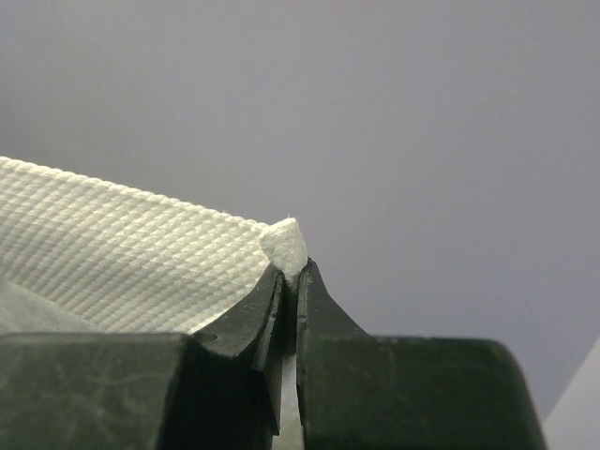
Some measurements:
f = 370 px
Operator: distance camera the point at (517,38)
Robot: The point at (517,38) appears at a camera distance of 39.6 centimetres.
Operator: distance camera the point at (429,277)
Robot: The point at (429,277) appears at a camera distance of 59.4 centimetres.
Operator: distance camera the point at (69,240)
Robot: The point at (69,240) appears at a camera distance of 17.8 centimetres.
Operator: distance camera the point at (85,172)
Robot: The point at (85,172) appears at a camera distance of 66.4 centimetres.
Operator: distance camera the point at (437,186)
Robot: The point at (437,186) appears at a camera distance of 51.7 centimetres.
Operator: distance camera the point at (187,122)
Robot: The point at (187,122) appears at a camera distance of 56.3 centimetres.
